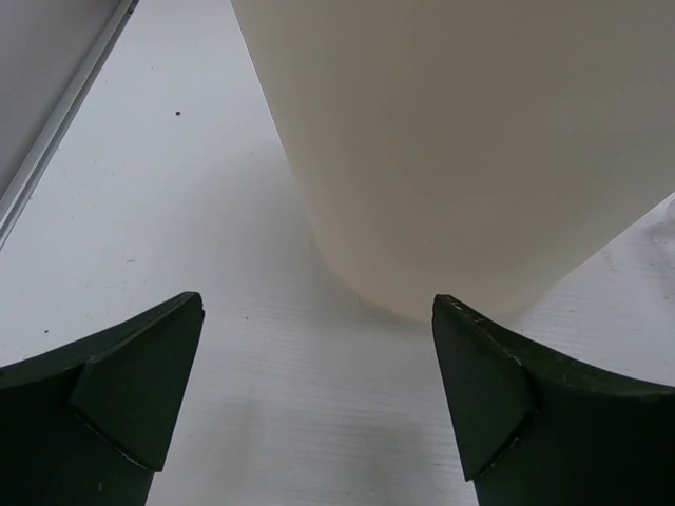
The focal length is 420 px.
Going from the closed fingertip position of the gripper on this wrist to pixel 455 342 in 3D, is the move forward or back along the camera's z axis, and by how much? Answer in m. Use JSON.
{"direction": "back", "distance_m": 0.027}

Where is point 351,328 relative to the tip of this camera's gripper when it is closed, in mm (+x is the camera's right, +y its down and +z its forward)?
(17, 22, 75)

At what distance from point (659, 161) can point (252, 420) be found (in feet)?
0.63

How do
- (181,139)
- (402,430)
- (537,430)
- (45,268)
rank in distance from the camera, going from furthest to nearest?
(181,139) > (45,268) > (402,430) > (537,430)

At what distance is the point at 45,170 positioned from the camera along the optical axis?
302mm

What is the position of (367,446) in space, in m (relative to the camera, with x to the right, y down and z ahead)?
(0.018, 0.091, 0.197)

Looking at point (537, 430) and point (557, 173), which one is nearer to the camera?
point (537, 430)

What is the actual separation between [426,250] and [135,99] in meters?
0.29

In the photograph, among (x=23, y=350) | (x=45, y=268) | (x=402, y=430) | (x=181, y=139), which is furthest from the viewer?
(x=181, y=139)

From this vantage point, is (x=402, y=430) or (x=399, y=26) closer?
(x=399, y=26)

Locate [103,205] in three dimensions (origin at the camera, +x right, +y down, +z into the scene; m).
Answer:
(-0.154, -0.035, 0.280)

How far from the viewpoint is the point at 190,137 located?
0.993 ft

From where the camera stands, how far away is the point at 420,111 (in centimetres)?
9.4

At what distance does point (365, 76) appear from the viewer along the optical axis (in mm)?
92

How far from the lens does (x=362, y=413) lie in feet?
0.67

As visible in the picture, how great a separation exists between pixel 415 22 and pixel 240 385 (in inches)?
7.41

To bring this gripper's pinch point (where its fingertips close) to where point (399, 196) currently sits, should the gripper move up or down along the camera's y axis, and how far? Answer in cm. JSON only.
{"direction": "up", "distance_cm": 3.5}

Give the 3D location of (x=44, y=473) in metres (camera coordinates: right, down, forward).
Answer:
(-0.050, 0.038, 0.072)

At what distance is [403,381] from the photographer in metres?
0.21

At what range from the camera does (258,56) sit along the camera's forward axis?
0.12 m

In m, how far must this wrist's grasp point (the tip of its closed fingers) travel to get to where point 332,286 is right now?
0.09

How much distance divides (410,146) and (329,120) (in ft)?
0.08

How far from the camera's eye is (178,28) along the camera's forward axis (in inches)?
14.39

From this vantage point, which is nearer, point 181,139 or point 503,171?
point 503,171

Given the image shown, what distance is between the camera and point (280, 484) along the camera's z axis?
0.633 feet

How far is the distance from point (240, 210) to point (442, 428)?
0.17 metres

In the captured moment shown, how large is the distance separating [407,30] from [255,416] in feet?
0.61
